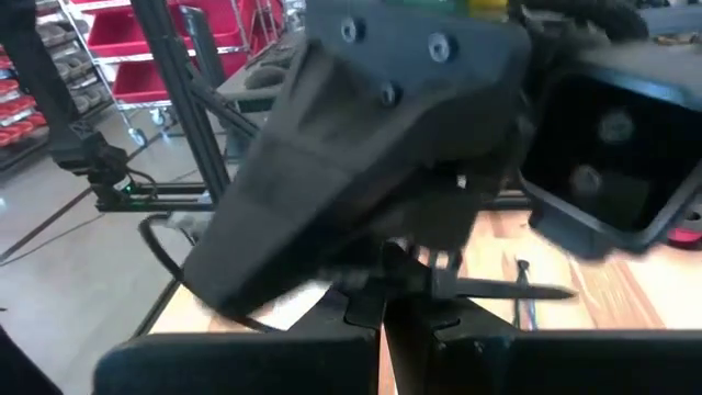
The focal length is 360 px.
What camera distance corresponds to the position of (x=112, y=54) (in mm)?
2522

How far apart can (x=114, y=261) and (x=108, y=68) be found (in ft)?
5.425

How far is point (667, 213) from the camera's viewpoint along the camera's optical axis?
0.315ft

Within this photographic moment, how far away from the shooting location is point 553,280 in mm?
445

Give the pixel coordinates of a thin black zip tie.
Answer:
(522, 274)

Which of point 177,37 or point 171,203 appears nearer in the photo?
point 177,37

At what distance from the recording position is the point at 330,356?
35 millimetres

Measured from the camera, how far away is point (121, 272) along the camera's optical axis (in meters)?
1.733

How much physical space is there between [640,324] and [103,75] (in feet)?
11.076

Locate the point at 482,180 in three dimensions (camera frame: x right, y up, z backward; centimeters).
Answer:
(3.7, 0.5, -9.9)

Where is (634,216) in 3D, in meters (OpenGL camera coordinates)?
(0.083, -0.005, -0.102)

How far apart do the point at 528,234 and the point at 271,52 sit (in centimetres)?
95.1

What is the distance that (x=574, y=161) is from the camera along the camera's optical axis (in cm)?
10.8

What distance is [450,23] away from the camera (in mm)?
77

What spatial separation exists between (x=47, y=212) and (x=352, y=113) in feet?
9.641

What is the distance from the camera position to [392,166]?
74 mm

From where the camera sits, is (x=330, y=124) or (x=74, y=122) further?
(x=74, y=122)
